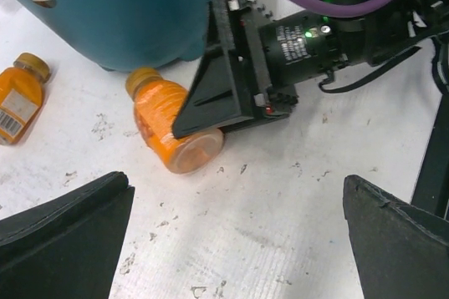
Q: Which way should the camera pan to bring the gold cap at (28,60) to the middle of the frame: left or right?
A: left
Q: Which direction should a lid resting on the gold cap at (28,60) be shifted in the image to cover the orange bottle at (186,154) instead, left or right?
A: right
